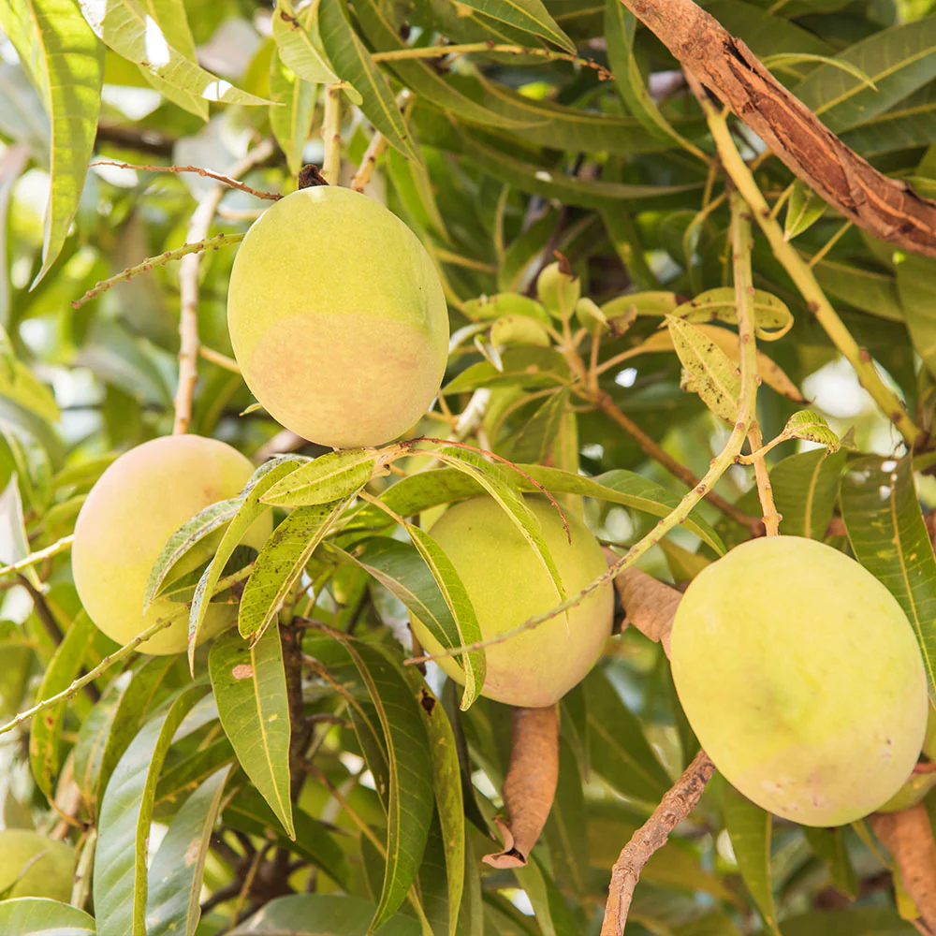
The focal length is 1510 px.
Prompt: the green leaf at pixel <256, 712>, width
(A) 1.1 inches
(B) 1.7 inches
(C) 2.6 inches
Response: A

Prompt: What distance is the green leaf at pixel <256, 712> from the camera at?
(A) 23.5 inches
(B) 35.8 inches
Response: A

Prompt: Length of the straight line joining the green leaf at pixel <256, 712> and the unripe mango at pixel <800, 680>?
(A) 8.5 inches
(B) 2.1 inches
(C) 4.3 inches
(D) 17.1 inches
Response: A

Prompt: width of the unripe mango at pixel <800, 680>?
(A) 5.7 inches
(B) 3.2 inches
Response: B

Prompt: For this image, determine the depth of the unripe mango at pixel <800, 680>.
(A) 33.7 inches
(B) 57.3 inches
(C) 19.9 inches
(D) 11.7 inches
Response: C

